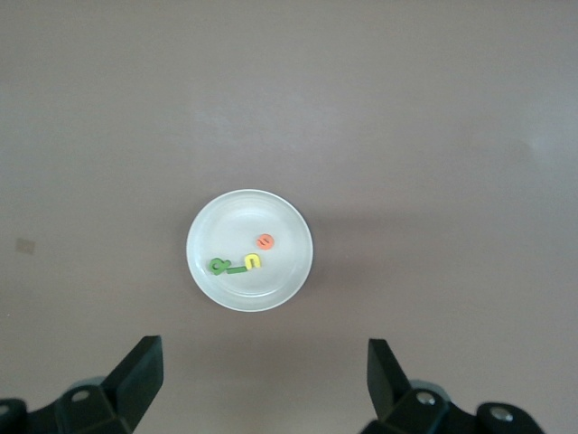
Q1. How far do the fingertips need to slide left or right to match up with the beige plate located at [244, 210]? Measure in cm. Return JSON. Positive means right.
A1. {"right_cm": -6.1}

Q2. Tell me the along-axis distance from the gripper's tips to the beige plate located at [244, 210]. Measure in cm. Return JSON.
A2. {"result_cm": 40.6}

